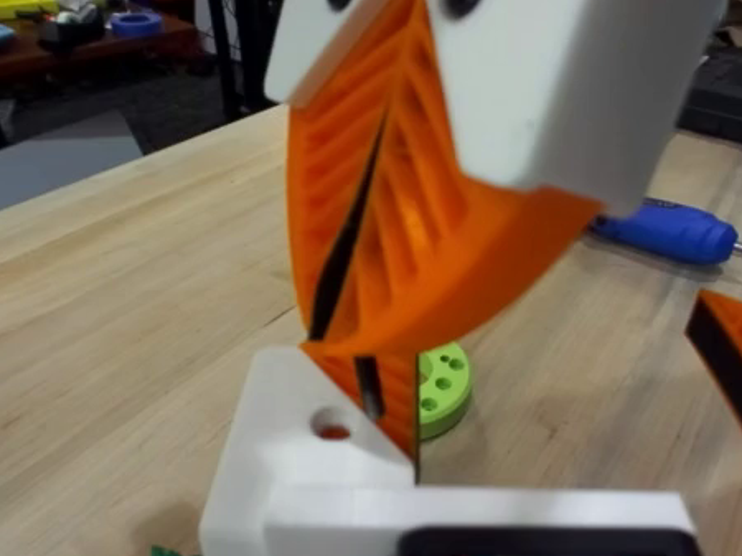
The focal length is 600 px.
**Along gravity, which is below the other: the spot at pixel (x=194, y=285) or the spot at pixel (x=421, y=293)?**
the spot at pixel (x=194, y=285)

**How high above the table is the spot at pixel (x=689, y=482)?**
0.0 inches

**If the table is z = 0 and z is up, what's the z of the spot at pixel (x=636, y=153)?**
10.2 inches

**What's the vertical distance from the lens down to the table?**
11.6 inches

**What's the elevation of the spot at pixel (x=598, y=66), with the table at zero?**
10.7 inches

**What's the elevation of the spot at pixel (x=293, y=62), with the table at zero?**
10.1 inches

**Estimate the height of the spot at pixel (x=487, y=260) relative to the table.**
9.6 inches

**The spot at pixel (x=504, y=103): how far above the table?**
10.5 inches

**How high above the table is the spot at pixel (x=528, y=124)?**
10.5 inches

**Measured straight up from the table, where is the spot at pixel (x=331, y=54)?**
10.2 inches

